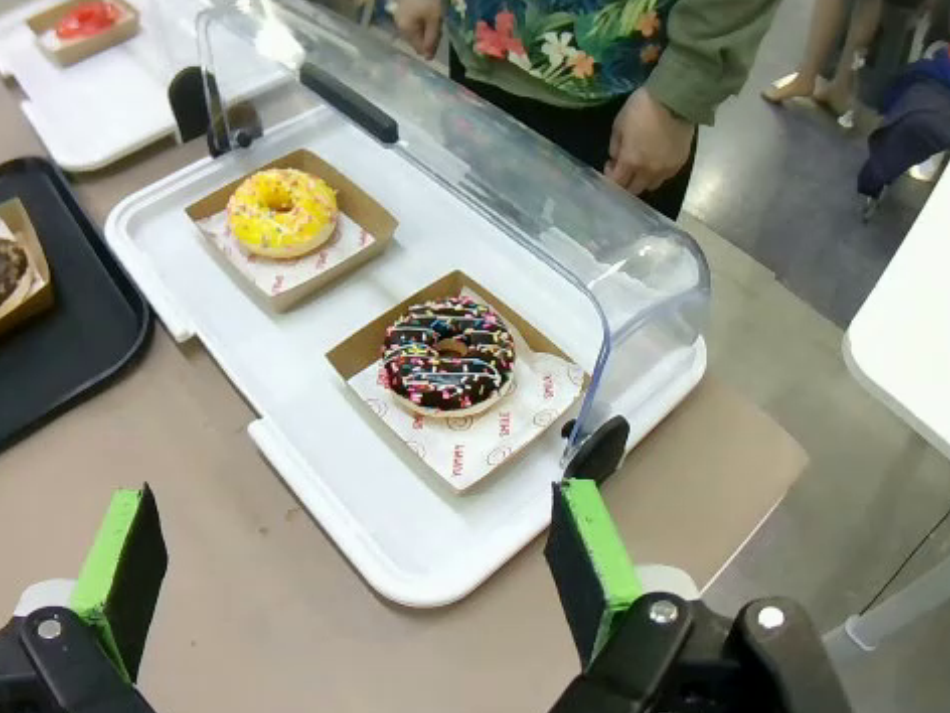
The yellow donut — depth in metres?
0.608 meters
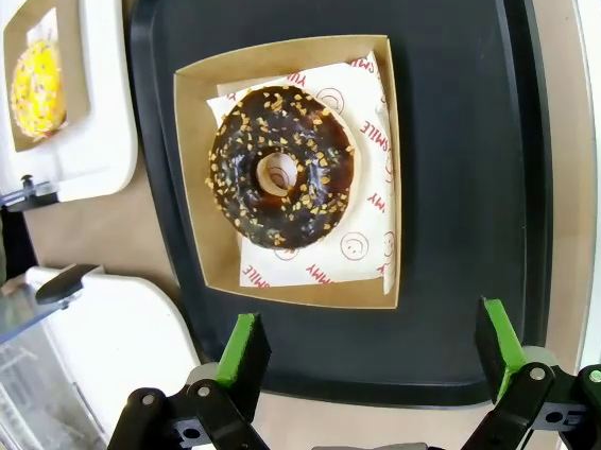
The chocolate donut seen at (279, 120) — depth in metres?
0.197 meters
